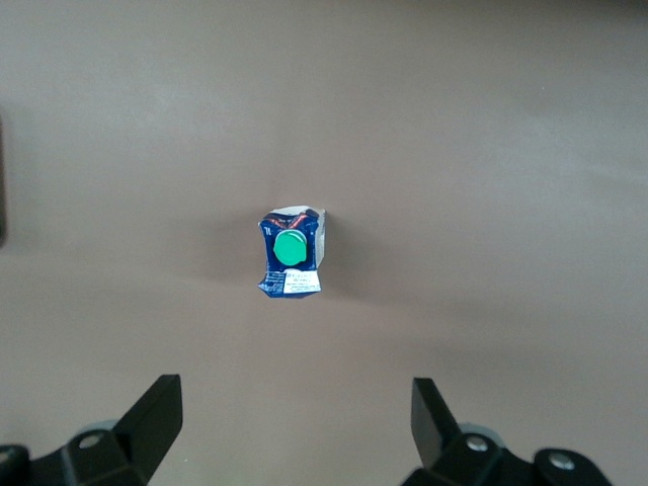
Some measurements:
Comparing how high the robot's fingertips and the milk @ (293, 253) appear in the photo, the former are lower.
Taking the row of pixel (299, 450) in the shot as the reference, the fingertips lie above it.
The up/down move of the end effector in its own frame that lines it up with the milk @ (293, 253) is 3 cm up.
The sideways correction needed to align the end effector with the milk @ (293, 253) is 2 cm left.
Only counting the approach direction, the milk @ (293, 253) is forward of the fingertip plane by 21 cm.
